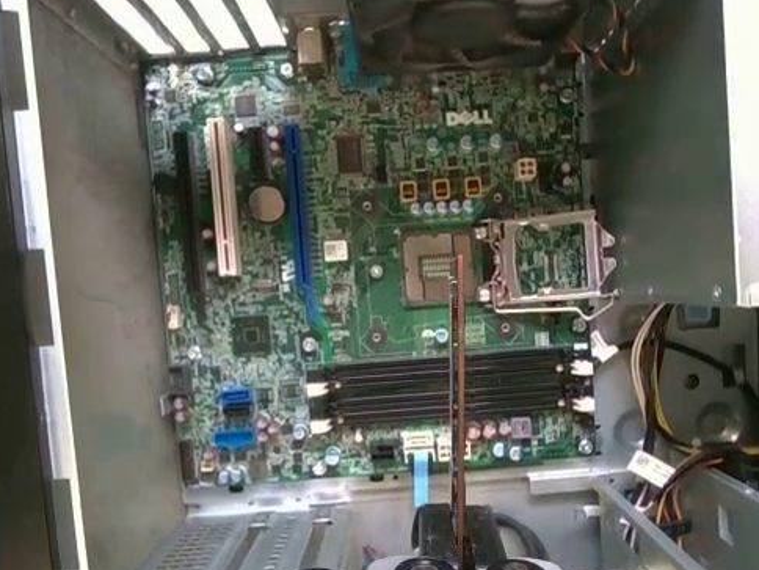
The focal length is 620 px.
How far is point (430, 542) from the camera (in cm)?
14.0
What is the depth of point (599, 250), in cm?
33.4
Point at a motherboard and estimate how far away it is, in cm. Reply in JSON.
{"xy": [323, 192], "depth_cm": 35.3}
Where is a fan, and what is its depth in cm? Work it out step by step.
Location: (432, 8)
Endpoints: (352, 10), (581, 10)
Span in pixels = 581 - 352 = 229 px
True span ~ 9.0 cm
Distance = focal length * true span / span in pixels = 620 * 9.0 / 229 = 24.4 cm
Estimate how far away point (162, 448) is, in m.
0.342
